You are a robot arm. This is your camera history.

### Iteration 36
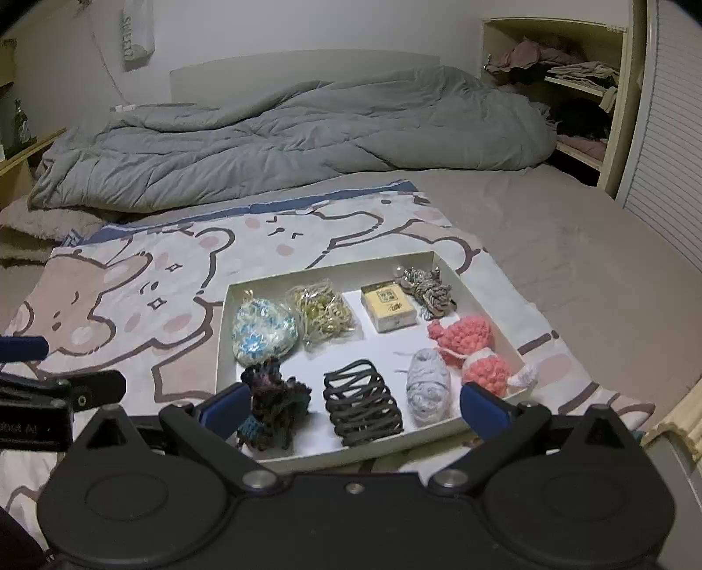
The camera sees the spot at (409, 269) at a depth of 19.1 inches.
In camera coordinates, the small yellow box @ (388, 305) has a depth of 16.7 inches.
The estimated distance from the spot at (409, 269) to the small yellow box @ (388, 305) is 3.5 inches.

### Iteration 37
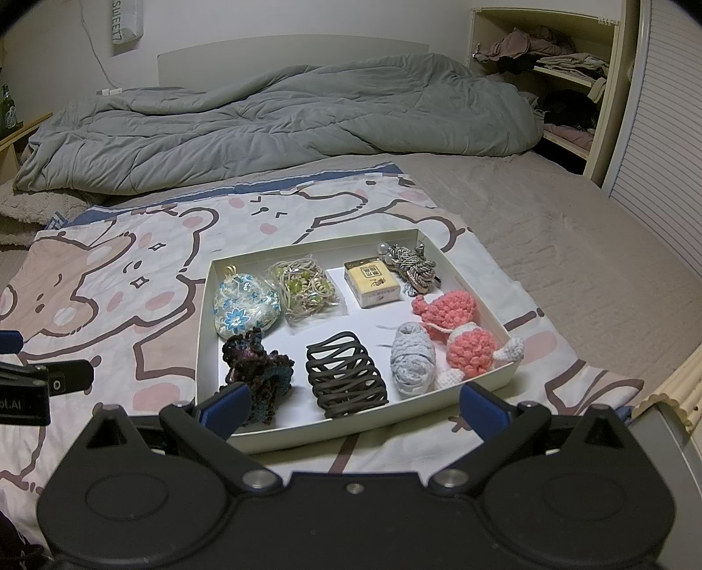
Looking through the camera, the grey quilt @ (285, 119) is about 32.5 inches away.
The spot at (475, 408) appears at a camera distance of 4.4 inches.
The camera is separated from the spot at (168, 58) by 33.5 inches.
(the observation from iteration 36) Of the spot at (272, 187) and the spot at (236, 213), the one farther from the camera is the spot at (272, 187).
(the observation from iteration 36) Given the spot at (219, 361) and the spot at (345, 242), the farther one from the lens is the spot at (345, 242).
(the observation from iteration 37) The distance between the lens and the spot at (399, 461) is 10.5 inches.
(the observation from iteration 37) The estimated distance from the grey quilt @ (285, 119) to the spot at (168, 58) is 27.8 inches.
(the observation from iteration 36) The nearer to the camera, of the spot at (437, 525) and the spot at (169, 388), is the spot at (437, 525).
